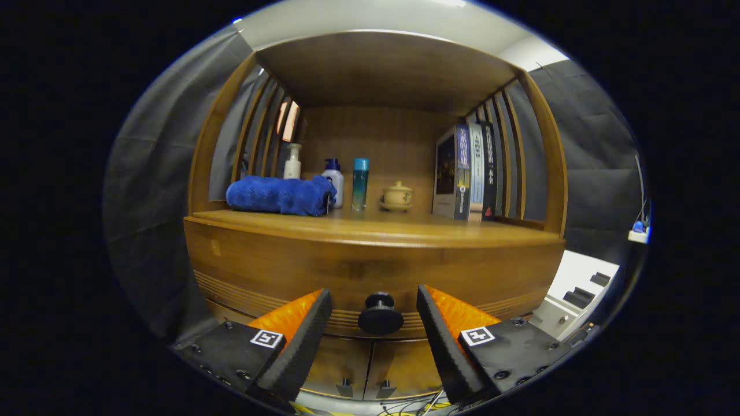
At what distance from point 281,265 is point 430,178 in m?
0.522

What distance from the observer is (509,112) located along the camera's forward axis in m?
0.298

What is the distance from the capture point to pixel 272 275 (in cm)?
18.2

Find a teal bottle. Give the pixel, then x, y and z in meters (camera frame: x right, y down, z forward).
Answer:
(360,184), at (-0.038, -0.096, 0.494)

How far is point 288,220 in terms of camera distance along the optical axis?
23.2cm

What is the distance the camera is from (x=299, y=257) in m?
0.183

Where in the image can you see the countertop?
(375, 228)

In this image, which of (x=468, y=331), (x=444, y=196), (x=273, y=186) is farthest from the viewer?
(x=444, y=196)

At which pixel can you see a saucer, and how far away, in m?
(397,208), 0.494 m

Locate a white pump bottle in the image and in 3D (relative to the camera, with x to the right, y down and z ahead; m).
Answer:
[292,161], at (-0.229, -0.173, 0.473)

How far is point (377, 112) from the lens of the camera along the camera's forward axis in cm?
54.4

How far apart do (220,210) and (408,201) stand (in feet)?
1.438

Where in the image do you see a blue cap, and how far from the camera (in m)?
(332,164), 0.487 m

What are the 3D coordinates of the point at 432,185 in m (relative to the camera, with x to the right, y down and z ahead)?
(0.183, -0.112, 0.578)

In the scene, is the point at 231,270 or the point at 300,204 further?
the point at 300,204

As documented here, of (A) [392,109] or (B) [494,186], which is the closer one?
(B) [494,186]

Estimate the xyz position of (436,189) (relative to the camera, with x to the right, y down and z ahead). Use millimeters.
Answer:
(184, -91, 543)

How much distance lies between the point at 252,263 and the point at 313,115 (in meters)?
0.584

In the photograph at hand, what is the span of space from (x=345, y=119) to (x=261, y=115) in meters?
0.295

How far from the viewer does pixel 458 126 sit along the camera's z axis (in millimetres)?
381

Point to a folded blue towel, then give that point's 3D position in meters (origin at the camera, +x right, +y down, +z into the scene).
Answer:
[280, 195], at (-0.145, -0.037, 0.264)

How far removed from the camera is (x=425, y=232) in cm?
21.9

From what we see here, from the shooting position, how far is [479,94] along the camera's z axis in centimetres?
36.5
